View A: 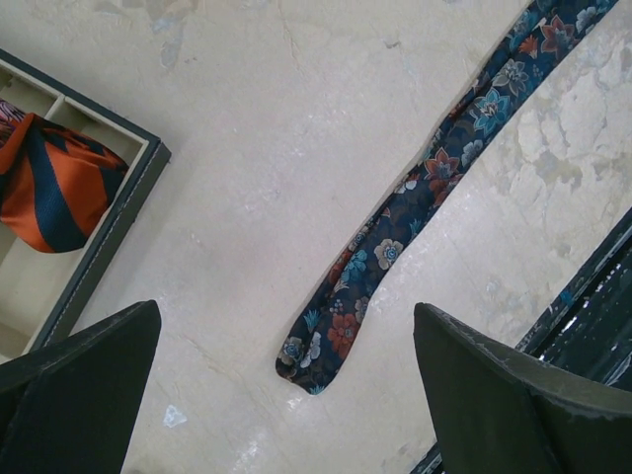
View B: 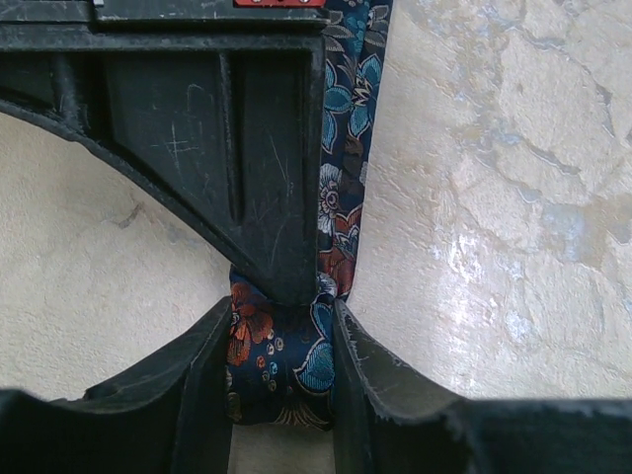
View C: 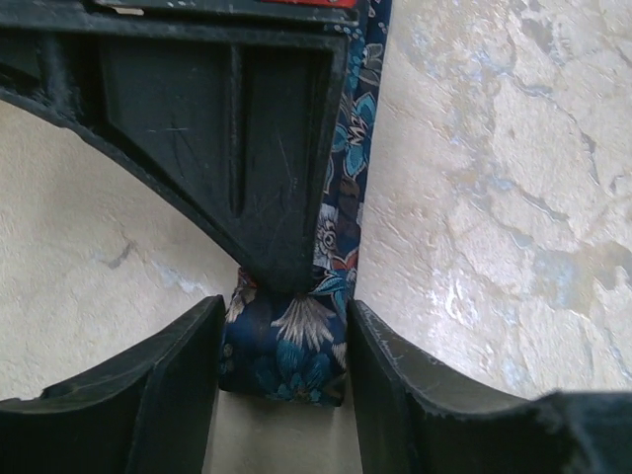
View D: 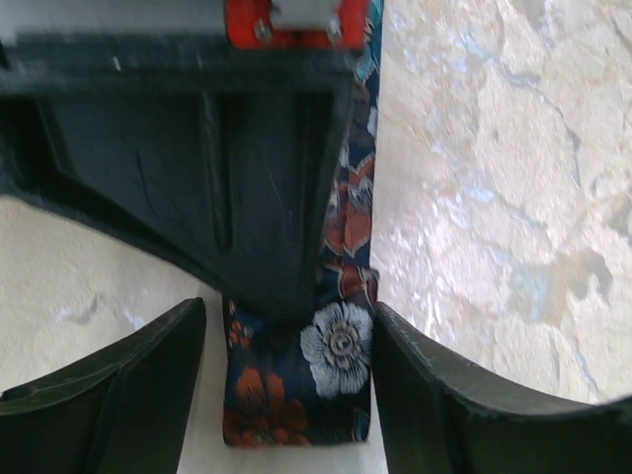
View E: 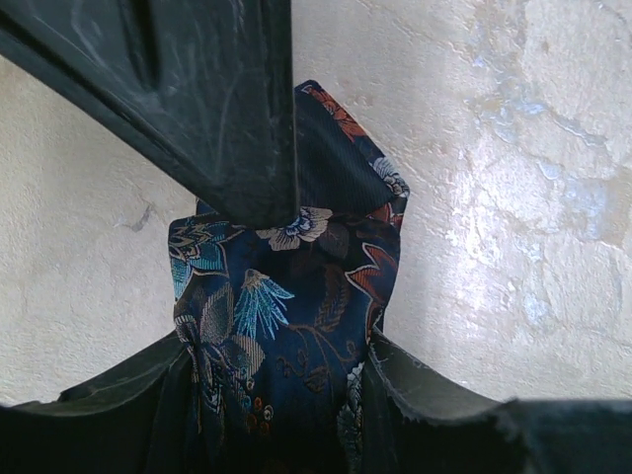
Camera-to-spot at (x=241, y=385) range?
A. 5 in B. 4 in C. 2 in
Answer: B.
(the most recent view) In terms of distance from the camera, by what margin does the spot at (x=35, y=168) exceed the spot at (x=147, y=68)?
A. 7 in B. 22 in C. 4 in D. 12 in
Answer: C.
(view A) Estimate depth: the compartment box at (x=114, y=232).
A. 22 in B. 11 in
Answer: B.
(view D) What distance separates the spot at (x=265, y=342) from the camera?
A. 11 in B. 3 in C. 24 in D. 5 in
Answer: D.
